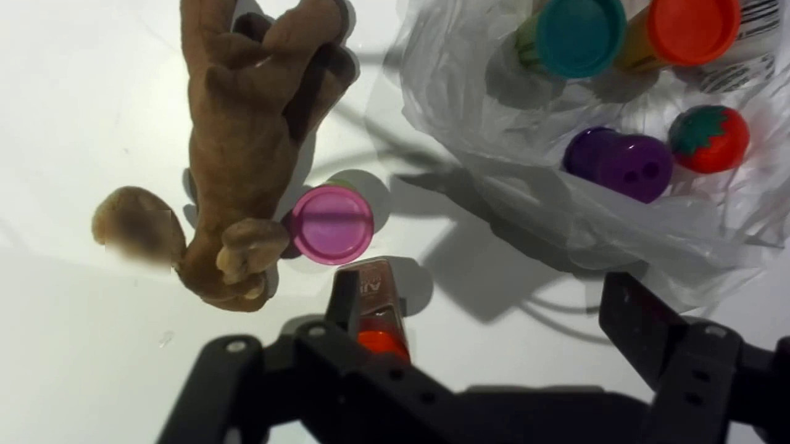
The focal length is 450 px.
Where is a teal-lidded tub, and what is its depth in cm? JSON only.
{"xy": [580, 36], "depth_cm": 25.7}
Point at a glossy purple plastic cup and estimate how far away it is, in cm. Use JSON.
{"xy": [620, 163], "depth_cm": 27.6}
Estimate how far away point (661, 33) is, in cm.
25.9
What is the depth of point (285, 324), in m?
0.350
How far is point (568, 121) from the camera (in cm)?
31.6
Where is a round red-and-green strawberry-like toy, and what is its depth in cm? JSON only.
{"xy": [710, 139], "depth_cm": 30.2}
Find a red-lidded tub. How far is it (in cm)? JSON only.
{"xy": [694, 29], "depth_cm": 26.0}
